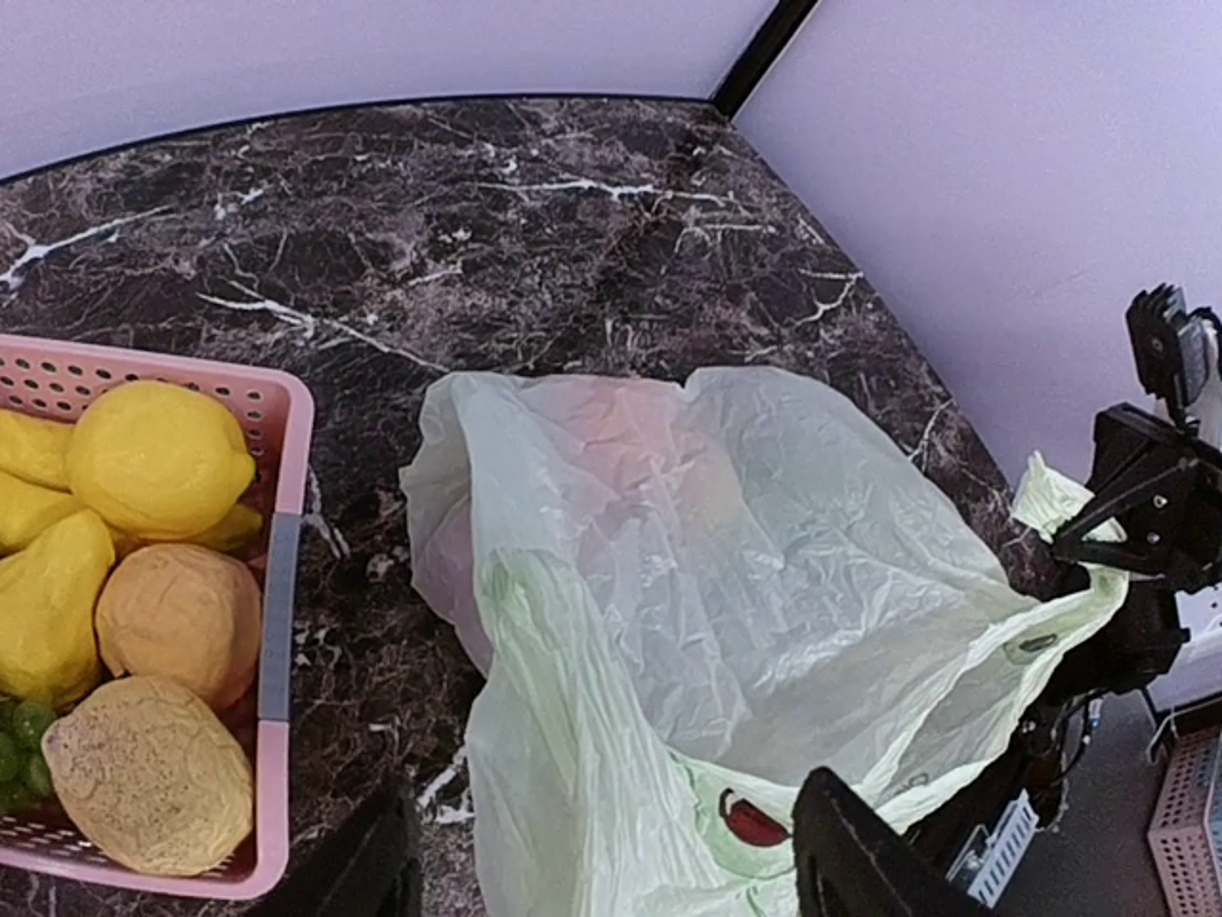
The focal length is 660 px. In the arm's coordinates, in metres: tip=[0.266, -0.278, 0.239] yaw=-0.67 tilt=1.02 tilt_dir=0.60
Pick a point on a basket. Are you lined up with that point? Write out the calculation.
Basket: pixel (283, 574)
Going straight down, the gripper lands at: (398, 804)
Offset right in the image ≈ -0.063 m
Offset up in the image ≈ 0.078 m
Image right, in the arm's axes = (cos(yaw), sin(yaw)) = (cos(-0.67), sin(-0.67)) = (0.784, -0.621)
Image up, in the arm's axes = (-sin(yaw), cos(yaw)) = (0.621, 0.784)
Move = offset right * image right + offset up * image up = -0.063 * (0.784, -0.621) + 0.078 * (0.621, 0.784) = (-0.001, 0.100) m
Target = tip + move = (0.266, -0.278) + (-0.001, 0.100) = (0.265, -0.178) m
Distance to move = sqrt((-0.001)^2 + 0.100^2) = 0.100 m
Lined up (within 0.02 m)? 0.100 >= 0.02, so no
